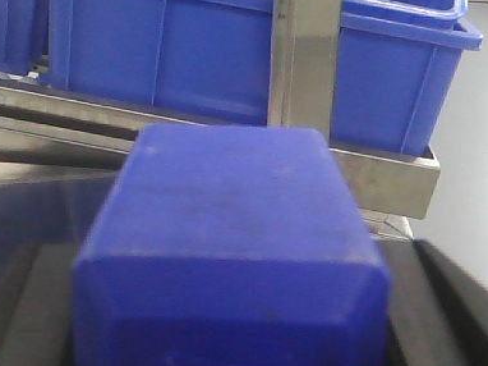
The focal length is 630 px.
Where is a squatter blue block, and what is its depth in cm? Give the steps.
Pixel: (230, 270)
Edge pixels: (74, 282), (388, 282)
Span in pixels = 388 − 74 = 314 px
Actual span ≈ 3.9 cm
Distance = focal length × actual span ÷ span in pixels = 630 × 3.9 ÷ 314 = 7.8 cm
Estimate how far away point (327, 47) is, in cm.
61.2
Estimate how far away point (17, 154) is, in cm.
69.2
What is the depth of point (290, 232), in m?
0.08
